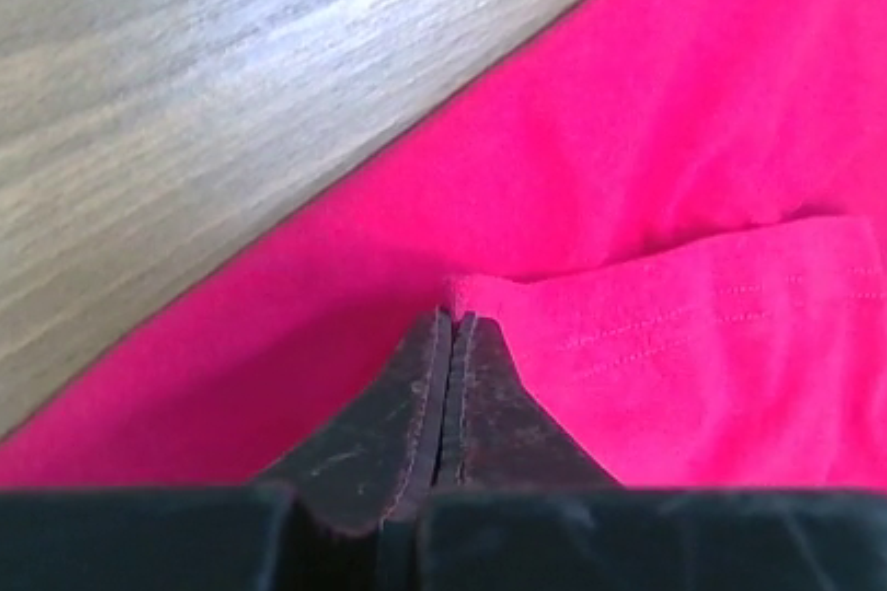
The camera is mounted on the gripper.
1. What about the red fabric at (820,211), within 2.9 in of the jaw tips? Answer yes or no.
no
